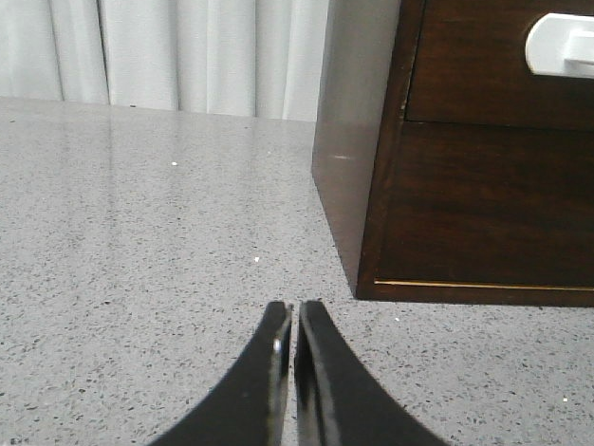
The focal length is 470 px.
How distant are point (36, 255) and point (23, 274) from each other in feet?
0.08

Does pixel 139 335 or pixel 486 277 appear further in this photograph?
pixel 486 277

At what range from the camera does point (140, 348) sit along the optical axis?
24.5 cm

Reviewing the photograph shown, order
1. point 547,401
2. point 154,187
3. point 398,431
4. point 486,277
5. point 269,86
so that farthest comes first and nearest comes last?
1. point 269,86
2. point 154,187
3. point 486,277
4. point 547,401
5. point 398,431

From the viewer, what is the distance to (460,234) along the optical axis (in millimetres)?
284

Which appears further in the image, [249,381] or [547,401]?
[547,401]

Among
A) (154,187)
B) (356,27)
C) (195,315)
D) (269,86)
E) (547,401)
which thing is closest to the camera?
(547,401)

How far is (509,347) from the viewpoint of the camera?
270 millimetres

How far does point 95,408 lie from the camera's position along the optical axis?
0.21 m

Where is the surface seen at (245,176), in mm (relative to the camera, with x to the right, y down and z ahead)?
(-55, -49, 491)

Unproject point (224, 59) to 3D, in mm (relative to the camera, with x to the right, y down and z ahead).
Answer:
(-110, -247, 698)

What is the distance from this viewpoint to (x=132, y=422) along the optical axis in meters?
0.20

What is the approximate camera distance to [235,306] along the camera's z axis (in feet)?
0.93

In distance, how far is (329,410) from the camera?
7.1 centimetres

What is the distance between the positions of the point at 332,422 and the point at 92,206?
1.225ft

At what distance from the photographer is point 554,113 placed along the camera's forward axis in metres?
0.26

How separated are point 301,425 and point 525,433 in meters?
0.16

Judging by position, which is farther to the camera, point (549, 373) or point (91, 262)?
point (91, 262)

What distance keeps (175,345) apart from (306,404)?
0.559 feet

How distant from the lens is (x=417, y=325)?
0.923 ft

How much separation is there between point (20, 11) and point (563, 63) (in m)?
0.72

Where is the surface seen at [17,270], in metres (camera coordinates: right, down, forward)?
(-0.176, 0.030, 0.299)

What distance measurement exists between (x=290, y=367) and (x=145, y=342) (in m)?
0.18
